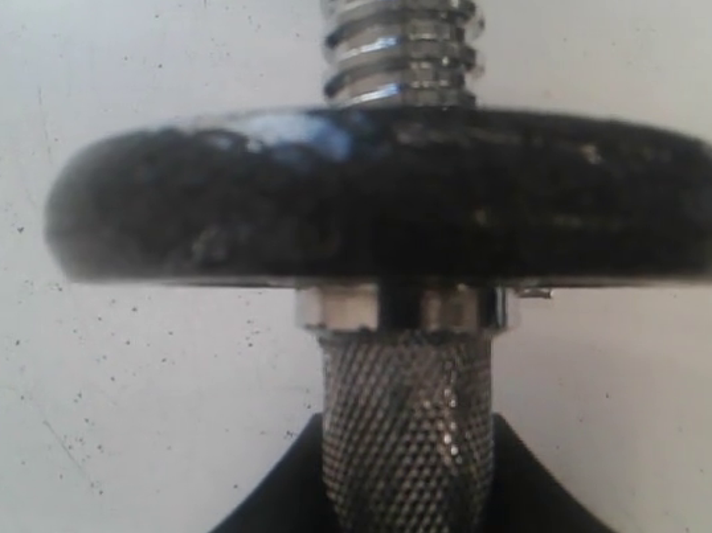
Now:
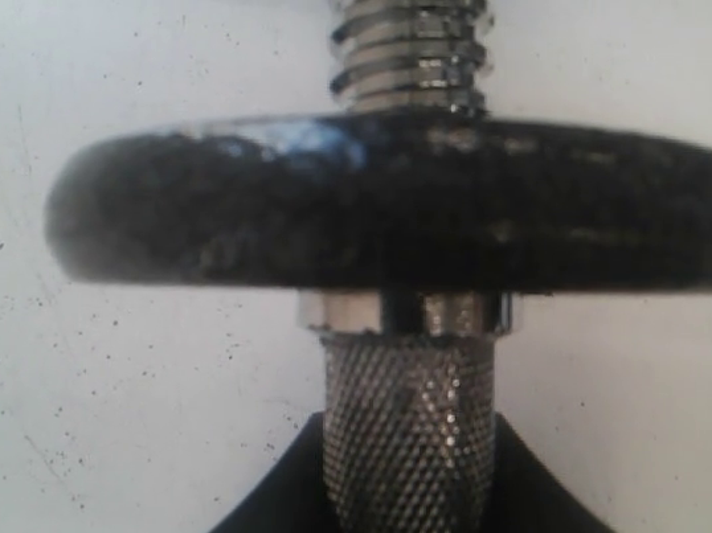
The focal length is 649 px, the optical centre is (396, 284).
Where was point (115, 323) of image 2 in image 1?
[135, 309]
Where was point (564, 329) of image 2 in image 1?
[586, 321]
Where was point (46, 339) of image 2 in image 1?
[66, 324]
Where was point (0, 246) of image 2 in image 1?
[20, 230]
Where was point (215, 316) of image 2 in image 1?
[235, 303]
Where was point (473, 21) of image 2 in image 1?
moved
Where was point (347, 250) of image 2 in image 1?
moved
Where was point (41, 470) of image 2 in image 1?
[60, 455]
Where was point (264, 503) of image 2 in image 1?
on the gripper
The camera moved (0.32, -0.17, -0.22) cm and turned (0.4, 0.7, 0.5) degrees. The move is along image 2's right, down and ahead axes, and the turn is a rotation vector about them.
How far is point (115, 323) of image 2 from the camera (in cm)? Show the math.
Match in image 1: (135, 309)
Lens distortion: small
Corrected for the turn = (135, 309) rotated by (-0.4, -0.7, -0.5) degrees = (126, 316)
Shift in x = 126 - 115 = 11 px
Pixels from centre = 126 - 396 = -270 px
Depth = (focal length × move right - pixels from centre × move ahead) / shift = (649 × 0.32 - (-270) × (-0.22)) / 11 = (207.68 - 59.4) / 11 = 148.28 / 11 = 13.5 cm
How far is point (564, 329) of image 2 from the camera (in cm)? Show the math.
Match in image 1: (586, 321)
Lens distortion: small
Corrected for the turn = (586, 321) rotated by (-0.4, -0.7, -0.5) degrees = (578, 324)
Shift in x = 578 - 564 = 14 px
Pixels from centre = 578 - 396 = 182 px
Depth = (focal length × move right - pixels from centre × move ahead) / shift = (649 × 0.32 - 182 × (-0.22)) / 14 = (207.68 - (-40.04)) / 14 = 247.72 / 14 = 17.7 cm
